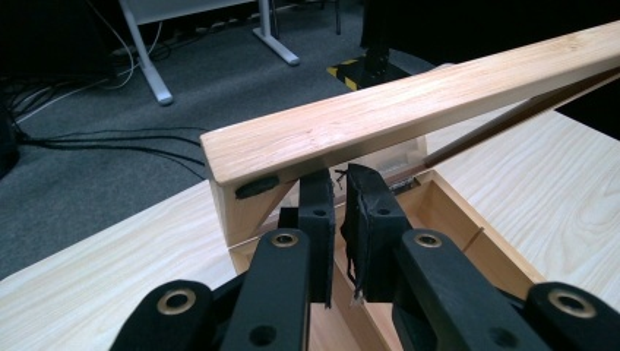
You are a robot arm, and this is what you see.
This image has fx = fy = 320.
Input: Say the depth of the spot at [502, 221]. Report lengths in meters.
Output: about 0.391m
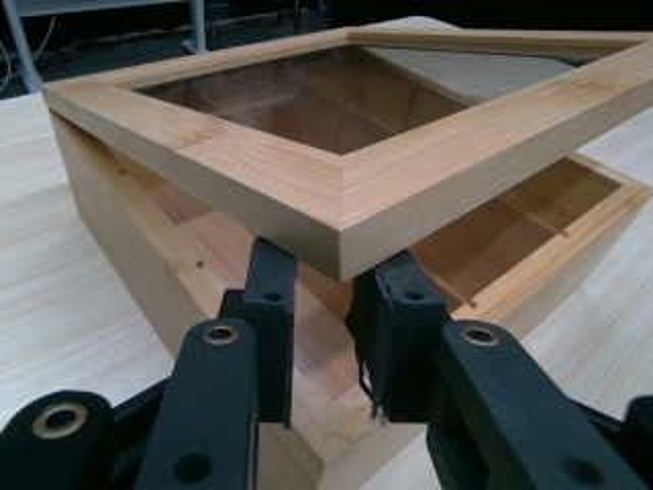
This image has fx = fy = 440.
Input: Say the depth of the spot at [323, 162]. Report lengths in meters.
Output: about 0.103m
